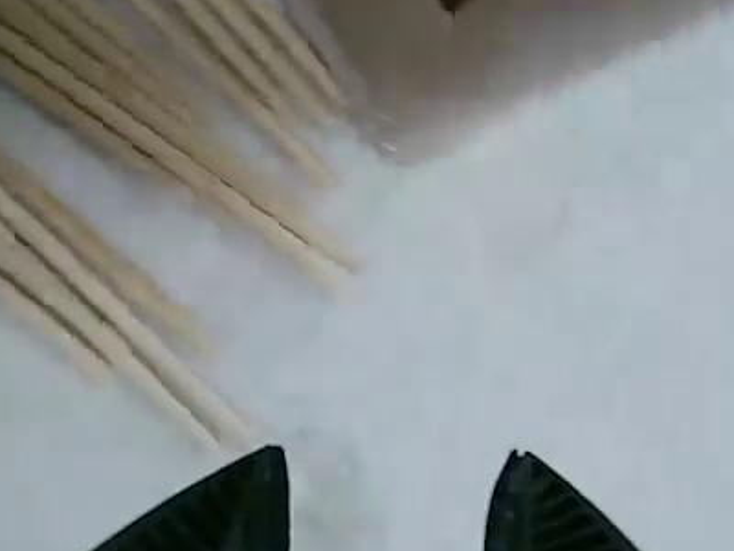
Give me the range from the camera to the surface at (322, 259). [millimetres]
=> It's about 231 millimetres away.
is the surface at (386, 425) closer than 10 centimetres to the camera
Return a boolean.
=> False
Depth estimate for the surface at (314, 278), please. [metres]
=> About 0.230 metres from the camera.
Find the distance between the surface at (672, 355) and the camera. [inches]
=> Approximately 10.8 inches.
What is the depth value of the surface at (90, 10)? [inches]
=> About 8.4 inches.
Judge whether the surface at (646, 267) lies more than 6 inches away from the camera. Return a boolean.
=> True
